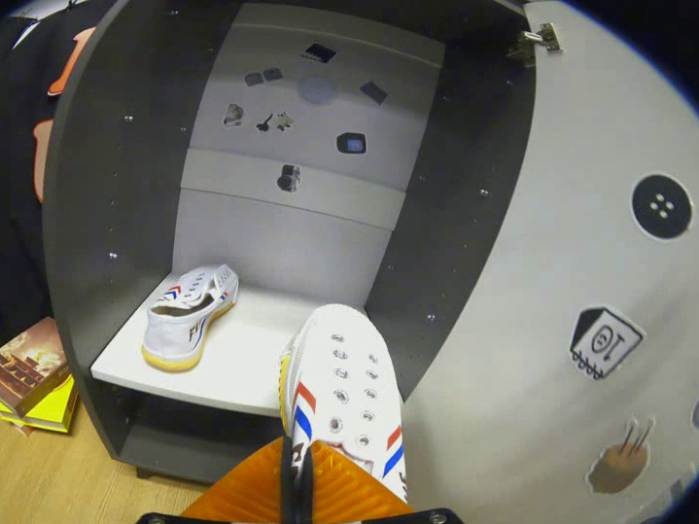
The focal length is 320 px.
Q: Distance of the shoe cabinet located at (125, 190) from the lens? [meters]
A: 0.261 meters.
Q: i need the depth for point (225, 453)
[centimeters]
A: 33.2 centimeters.
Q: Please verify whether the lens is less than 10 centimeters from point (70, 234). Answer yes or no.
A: No.
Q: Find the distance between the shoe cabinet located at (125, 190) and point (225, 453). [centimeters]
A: 40.1 centimeters.
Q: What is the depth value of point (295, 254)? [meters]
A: 0.501 meters.
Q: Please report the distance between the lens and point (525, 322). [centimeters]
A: 20.6 centimeters.
